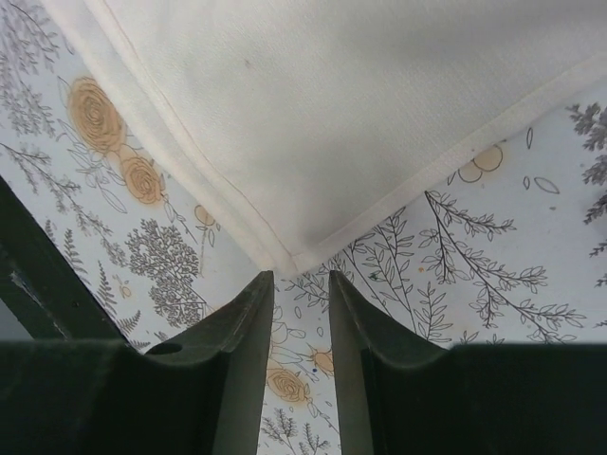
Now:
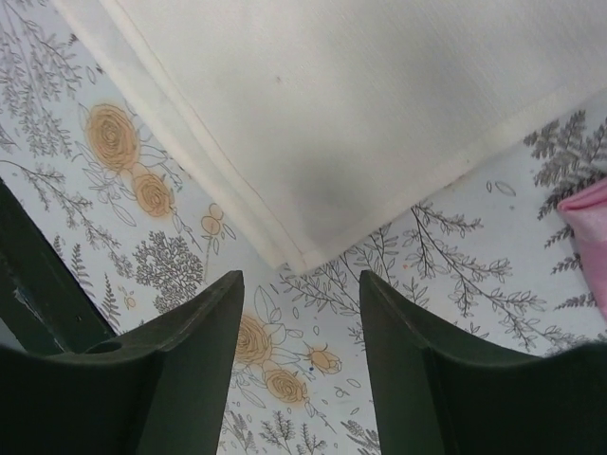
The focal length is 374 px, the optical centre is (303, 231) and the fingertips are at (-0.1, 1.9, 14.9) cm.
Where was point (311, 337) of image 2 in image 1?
[314, 338]
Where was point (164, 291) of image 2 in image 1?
[159, 282]
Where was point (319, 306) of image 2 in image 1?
[323, 307]
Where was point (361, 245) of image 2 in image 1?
[372, 244]
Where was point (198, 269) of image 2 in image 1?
[193, 261]
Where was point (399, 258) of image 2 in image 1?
[415, 260]
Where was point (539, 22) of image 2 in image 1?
out of view
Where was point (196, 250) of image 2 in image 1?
[191, 241]
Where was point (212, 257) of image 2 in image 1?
[208, 249]
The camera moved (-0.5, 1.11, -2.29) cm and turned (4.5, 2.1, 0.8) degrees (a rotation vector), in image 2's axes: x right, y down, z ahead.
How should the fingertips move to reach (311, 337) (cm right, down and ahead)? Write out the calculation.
In image 1: (314, 338)
Lens distortion: small
Corrected for the turn = (314, 338) rotated by (-4.5, -2.1, -0.8) degrees = (302, 370)
Disparity in y = 370 - 337 = 33 px
Pixels from centre = 370 - 231 = 139 px
Depth = (focal length * move down - pixels from centre * move ahead) / disparity = (374 * 1.11 - 139 * (-2.29)) / 33 = (415.14 - (-318.31)) / 33 = 733.45 / 33 = 22.2 cm
Right of the camera = (x - centre x) * depth / focal length = (311 - 303) * 22.2 / 374 = 0.5 cm
Down from the camera = (y - centre y) * depth / focal length = (337 - 231) * 22.2 / 374 = 6.3 cm
Offset = (right, down, depth) - fingertips = (0.5, 6.3, 22.2) - (-0.1, 1.9, 14.9) = (0.6, 4.4, 7.3) cm
Would closing now pinch that exact spot? no
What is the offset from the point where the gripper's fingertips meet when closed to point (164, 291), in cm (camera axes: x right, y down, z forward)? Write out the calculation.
In image 1: (159, 282)
Lens distortion: small
Corrected for the turn = (159, 282) rotated by (-4.5, -2.1, -0.8) degrees = (142, 315)
Disparity in y = 315 - 291 = 24 px
Pixels from centre = 315 - 231 = 84 px
Depth = (focal length * move down - pixels from centre * move ahead) / disparity = (374 * 1.11 - 84 * (-2.29)) / 24 = (415.14 - (-192.36)) / 24 = 607.5 / 24 = 25.3 cm
Right of the camera = (x - centre x) * depth / focal length = (164 - 303) * 25.3 / 374 = -9.4 cm
Down from the camera = (y - centre y) * depth / focal length = (291 - 231) * 25.3 / 374 = 4.1 cm
Offset = (right, down, depth) - fingertips = (-9.4, 4.1, 25.3) - (-0.1, 1.9, 14.9) = (-9.3, 2.2, 10.4) cm
Would closing now pinch that exact spot? no
